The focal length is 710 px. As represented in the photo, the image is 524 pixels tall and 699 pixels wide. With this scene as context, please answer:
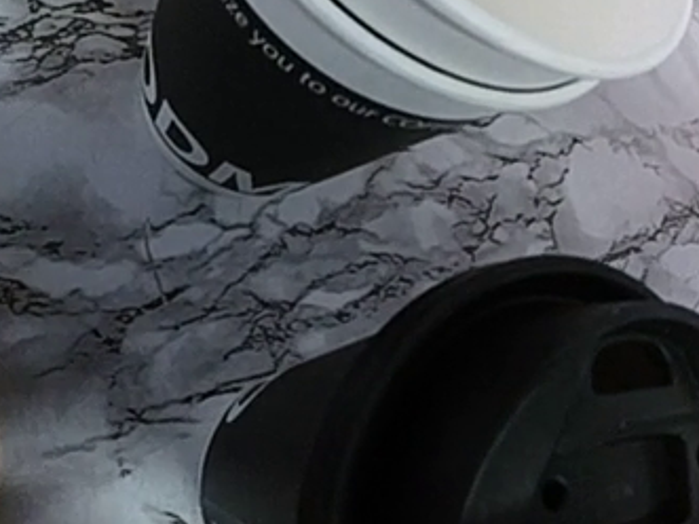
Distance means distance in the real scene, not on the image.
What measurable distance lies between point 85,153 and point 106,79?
0.02 m

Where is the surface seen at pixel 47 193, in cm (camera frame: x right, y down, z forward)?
(-8.0, -1.8, 17.7)

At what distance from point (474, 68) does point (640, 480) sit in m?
0.07

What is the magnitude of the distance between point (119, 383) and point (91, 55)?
90mm

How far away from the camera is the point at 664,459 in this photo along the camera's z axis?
102 mm

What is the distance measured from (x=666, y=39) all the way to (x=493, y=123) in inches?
5.88

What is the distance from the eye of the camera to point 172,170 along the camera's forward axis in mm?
195

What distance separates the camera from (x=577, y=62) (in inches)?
3.67

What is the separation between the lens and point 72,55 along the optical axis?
0.610ft

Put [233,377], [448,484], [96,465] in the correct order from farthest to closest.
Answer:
[233,377], [96,465], [448,484]

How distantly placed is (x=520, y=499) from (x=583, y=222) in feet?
0.66

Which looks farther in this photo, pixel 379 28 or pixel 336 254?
pixel 336 254

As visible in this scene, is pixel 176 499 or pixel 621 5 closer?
pixel 621 5

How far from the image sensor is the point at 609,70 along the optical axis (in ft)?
0.32

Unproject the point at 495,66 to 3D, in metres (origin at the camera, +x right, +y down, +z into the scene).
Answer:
(0.020, -0.028, 0.098)

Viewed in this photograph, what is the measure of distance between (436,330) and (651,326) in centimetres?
3.5

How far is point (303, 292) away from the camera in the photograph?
20.7 cm

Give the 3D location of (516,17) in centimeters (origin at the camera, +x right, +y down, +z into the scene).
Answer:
(2.2, -3.3, 8.9)

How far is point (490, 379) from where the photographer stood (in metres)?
0.09

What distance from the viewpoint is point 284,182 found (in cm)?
17.7

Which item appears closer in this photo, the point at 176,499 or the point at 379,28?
the point at 379,28

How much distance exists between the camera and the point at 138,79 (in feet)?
0.64

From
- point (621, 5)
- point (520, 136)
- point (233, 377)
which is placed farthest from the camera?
point (520, 136)
